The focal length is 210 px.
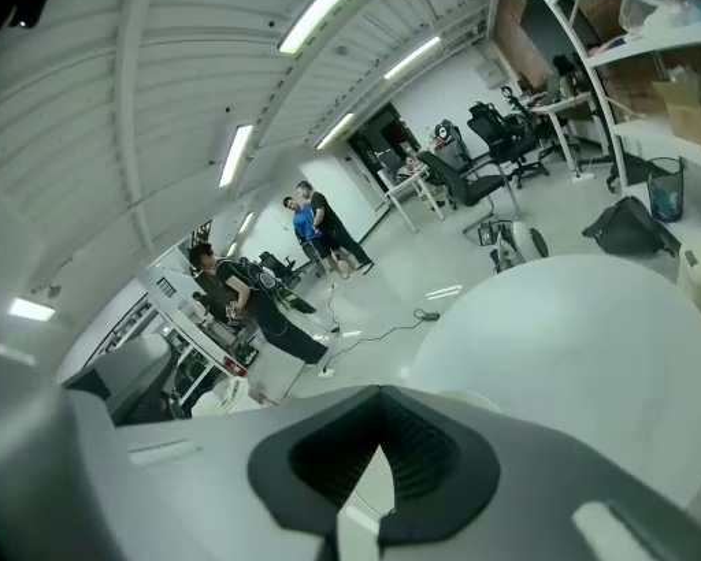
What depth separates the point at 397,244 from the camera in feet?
9.912

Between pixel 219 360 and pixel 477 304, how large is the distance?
3.929 metres

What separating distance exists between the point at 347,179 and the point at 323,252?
2341mm

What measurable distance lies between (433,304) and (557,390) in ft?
4.379

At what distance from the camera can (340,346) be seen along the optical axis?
1.892 metres

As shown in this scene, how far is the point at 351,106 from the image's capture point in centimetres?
336.0

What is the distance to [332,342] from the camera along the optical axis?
6.717 feet

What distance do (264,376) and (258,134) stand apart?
3477 mm

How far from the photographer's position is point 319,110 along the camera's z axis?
3303 millimetres

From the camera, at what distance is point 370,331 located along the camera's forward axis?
1748 mm

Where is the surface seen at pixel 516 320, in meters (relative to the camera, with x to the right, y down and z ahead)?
(0.274, 0.067, 0.273)

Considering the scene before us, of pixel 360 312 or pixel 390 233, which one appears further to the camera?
pixel 390 233

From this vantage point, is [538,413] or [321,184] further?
[321,184]

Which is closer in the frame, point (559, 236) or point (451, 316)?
point (451, 316)

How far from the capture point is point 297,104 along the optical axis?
2.732 meters

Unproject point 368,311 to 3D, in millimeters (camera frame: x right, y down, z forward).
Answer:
(182, 309, 2045)

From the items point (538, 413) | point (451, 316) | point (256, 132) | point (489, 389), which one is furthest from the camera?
point (256, 132)

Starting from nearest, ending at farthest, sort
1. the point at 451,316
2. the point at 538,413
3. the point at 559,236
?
the point at 538,413 < the point at 451,316 < the point at 559,236

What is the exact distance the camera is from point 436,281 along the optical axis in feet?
5.395

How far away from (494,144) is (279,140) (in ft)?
11.890

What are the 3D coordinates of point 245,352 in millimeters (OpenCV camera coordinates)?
(-1812, 1204, 3312)

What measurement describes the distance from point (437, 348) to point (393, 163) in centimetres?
311.3

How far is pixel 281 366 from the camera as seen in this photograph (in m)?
2.420
